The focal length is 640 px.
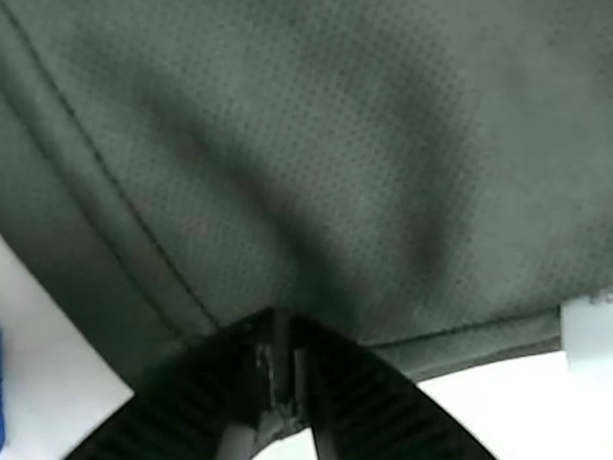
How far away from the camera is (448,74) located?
0.122 meters

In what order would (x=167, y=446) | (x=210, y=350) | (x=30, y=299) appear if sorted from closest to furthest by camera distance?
(x=167, y=446) → (x=210, y=350) → (x=30, y=299)

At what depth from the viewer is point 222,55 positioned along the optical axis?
12.3 centimetres

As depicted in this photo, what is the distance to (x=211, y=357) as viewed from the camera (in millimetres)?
113

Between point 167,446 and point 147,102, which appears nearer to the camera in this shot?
point 167,446

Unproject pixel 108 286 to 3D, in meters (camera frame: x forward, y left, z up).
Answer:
(0.140, 0.043, -0.012)

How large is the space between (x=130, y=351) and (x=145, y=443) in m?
0.059

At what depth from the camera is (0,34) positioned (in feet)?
0.387

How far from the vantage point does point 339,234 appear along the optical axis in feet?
0.444

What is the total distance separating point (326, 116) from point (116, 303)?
62 mm

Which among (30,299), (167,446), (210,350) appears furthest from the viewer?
(30,299)

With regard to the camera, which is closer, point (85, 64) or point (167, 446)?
point (167, 446)

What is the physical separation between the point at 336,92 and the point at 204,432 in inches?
2.65

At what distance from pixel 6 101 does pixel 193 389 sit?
6.8cm

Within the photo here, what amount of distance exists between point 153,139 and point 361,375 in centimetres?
6.0

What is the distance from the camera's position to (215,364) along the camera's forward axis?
11.1cm

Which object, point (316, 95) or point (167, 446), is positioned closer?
point (167, 446)

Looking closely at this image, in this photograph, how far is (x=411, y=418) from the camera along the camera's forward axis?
0.314ft

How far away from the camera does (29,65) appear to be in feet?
0.393

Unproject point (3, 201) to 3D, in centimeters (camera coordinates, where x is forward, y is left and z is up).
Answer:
(13.3, 6.2, 0.6)

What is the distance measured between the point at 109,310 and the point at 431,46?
88mm

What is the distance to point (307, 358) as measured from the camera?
11.6 centimetres

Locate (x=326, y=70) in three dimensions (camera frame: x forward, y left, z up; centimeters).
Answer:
(12.3, -0.4, 3.1)
